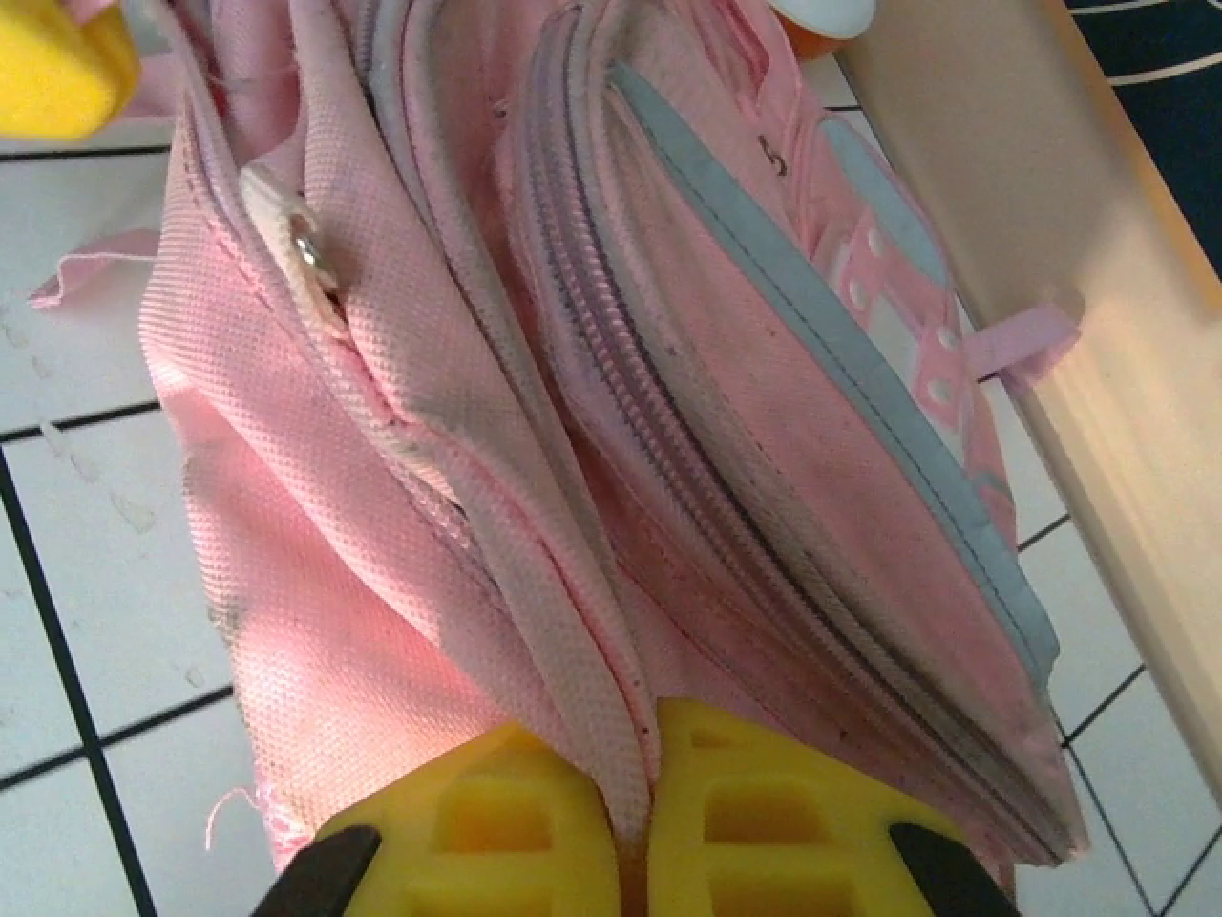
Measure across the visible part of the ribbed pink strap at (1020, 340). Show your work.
Physical size: about 4.5 cm
Edge pixels: (1009, 317), (1039, 378)
Apparent size = sqrt((1039 - 1009)^2 + (378 - 317)^2) = 68 px
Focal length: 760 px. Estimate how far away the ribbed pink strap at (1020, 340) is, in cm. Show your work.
Depth = focal length * physical size / apparent size = 760 * 4.5 / 68 = 50.3 cm
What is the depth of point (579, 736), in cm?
6.9
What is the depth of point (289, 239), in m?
0.075
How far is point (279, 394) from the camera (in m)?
0.081
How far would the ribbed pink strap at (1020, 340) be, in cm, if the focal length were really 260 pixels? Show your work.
Depth = focal length * physical size / apparent size = 260 * 4.5 / 68 = 17.2 cm
